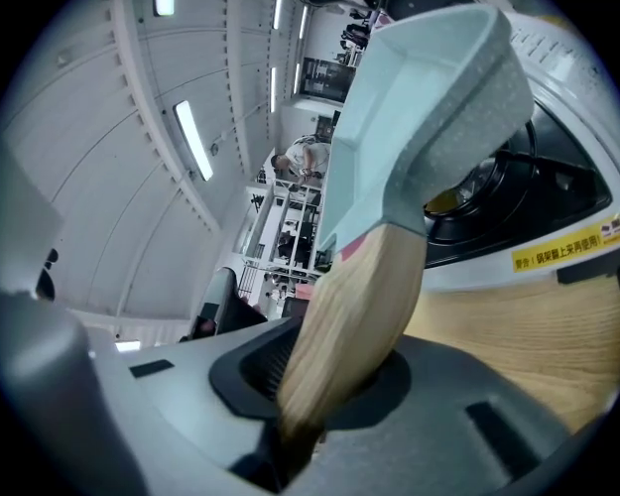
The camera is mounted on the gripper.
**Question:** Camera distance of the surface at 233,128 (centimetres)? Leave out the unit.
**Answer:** 258.6

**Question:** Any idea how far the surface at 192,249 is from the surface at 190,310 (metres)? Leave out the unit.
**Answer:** 1.268

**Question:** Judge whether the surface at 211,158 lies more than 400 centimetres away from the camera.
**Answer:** nope

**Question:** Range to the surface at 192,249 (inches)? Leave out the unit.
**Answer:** 97.6

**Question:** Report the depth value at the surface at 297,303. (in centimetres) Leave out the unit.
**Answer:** 158.4

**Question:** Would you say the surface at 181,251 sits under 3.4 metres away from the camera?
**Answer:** yep

